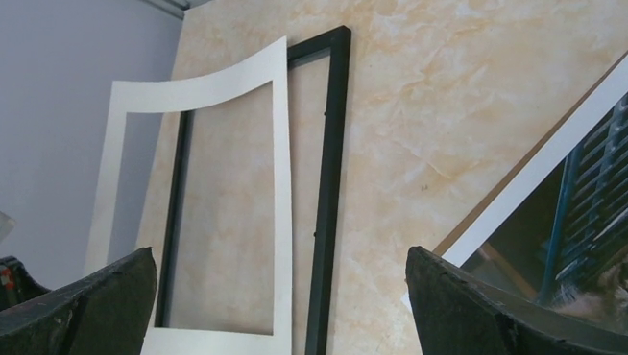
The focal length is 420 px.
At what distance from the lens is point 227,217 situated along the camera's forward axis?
1.836 feet

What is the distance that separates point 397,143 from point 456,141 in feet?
0.190

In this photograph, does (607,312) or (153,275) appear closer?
(153,275)

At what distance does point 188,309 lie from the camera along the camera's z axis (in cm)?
58.3

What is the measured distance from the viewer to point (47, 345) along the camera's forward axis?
0.076 m

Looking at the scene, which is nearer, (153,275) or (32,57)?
(153,275)

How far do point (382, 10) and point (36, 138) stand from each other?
0.583 m

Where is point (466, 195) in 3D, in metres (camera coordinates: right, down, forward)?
(0.122, 0.015, 0.341)

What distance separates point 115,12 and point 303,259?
58.8 centimetres

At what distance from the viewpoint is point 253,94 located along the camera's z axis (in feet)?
1.860

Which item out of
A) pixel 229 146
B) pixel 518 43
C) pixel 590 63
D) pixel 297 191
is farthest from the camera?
pixel 229 146

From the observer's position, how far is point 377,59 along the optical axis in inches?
16.98

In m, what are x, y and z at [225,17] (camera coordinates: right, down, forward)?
(-0.141, -0.251, 0.658)

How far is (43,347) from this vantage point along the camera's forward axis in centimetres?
7.5

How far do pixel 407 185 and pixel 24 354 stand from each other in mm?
340

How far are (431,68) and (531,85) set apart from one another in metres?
0.090

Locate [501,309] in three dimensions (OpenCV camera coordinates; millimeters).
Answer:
(41, 29, 91)

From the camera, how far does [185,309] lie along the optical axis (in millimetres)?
589

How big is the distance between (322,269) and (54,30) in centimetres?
60.4

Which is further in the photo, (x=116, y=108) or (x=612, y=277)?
(x=116, y=108)

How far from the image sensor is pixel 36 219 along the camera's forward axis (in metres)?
0.669

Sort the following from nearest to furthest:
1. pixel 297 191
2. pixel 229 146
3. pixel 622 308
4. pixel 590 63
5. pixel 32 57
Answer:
pixel 622 308
pixel 590 63
pixel 297 191
pixel 229 146
pixel 32 57

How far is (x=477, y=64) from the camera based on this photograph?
0.357 metres
